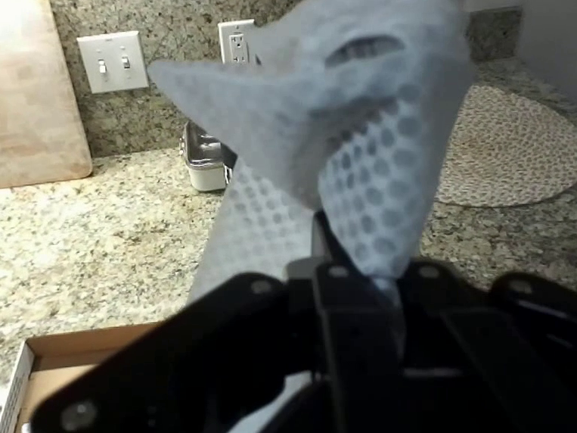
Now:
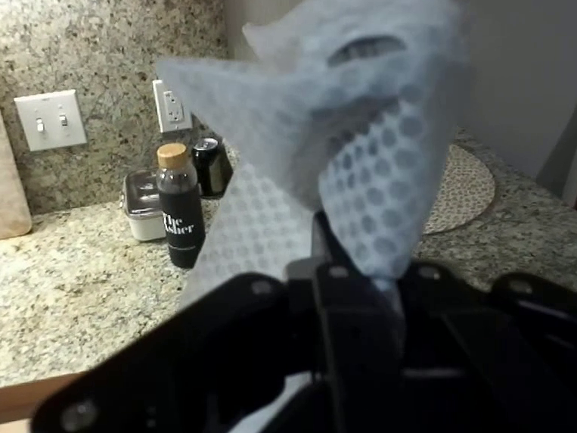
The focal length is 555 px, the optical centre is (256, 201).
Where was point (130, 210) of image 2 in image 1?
[190, 159]
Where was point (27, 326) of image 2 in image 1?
[86, 272]
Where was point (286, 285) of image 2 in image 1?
on the gripper
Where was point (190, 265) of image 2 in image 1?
hidden
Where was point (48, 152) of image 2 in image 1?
[110, 95]
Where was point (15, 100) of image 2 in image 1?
[78, 40]
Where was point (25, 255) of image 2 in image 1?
[85, 199]
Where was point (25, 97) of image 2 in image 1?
[88, 37]
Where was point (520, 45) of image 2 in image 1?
out of view
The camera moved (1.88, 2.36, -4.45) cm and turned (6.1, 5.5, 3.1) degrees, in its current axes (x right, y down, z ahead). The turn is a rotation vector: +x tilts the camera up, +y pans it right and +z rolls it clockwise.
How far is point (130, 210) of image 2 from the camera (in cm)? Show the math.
In image 1: (190, 159)
Lens distortion: small
With the camera's turn undone = (190, 159) rotated by (-6.1, -5.5, -3.1) degrees = (135, 223)
Parallax in y = 223 - 210 = 13 px
Pixels from centre = 223 - 201 = 22 px
Depth = (focal length * move down - pixels from centre * move ahead) / parallax = (555 * 2.36 - 22 * (-4.45)) / 13 = (1309.8 - (-97.9)) / 13 = 1407.7 / 13 = 108.3 cm
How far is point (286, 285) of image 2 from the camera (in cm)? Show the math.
In image 1: it moves with the camera, so can't triangulate
Depth by eye ~ 13.2 cm
